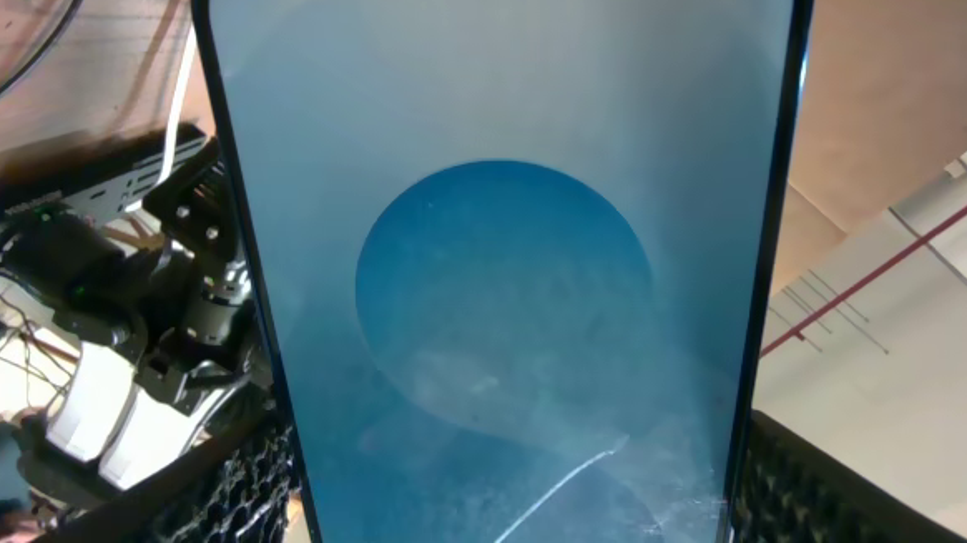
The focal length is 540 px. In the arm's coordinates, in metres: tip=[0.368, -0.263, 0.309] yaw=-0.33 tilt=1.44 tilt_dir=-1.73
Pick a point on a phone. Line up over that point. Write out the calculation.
Phone: pixel (502, 278)
Where the gripper would land: (508, 435)
Offset right in the image ≈ 0.024 m
Offset up in the image ≈ 0.006 m
Image right, in the arm's axes = (cos(yaw), sin(yaw)) = (cos(-0.33), sin(-0.33)) = (0.946, -0.324)
Image up, in the arm's axes = (-sin(yaw), cos(yaw)) = (0.324, 0.946)
Move = offset right × image right + offset up × image up = 0.024 × (0.946, -0.324) + 0.006 × (0.324, 0.946) = (0.025, -0.002) m
Target = tip + move = (0.368, -0.263) + (0.025, -0.002) = (0.393, -0.265) m
Length of the move = √(0.025² + (-0.002)²) = 0.025 m
Lined up to begin with (within 0.02 m)? 0.025 ≥ 0.02, so no
